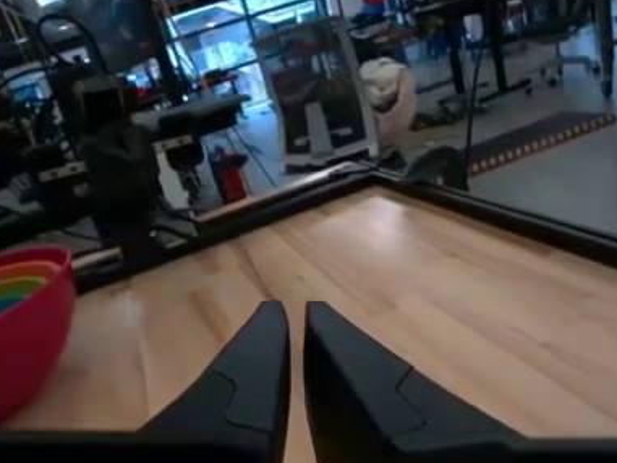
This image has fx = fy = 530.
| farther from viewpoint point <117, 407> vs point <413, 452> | Point <117, 407>. |
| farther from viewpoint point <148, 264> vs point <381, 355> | Point <148, 264>. |
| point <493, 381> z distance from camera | 35 cm. |
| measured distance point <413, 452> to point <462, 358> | 34 cm. |
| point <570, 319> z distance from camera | 39 cm. |
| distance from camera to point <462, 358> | 38 cm. |
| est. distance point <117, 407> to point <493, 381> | 29 cm. |
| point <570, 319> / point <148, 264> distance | 53 cm. |
